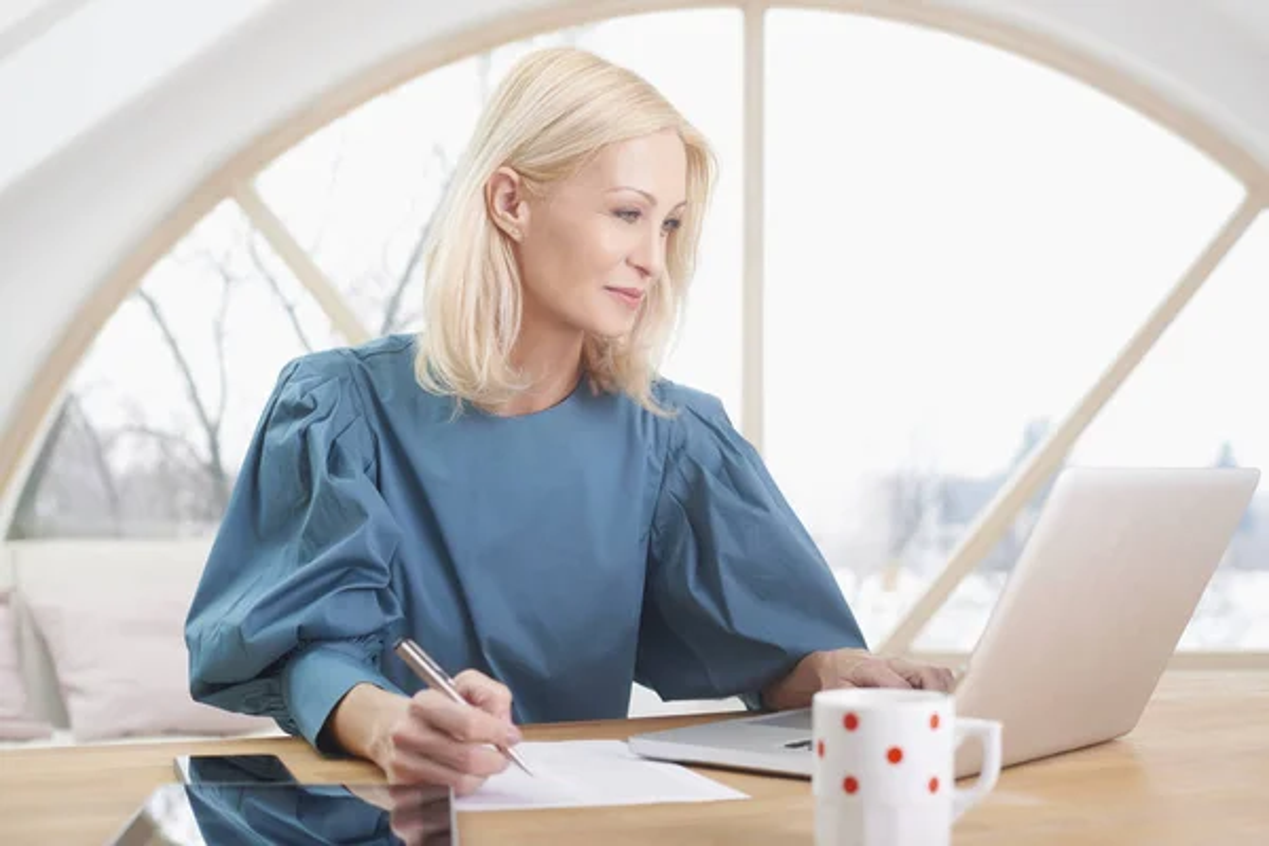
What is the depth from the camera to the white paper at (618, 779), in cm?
130.4
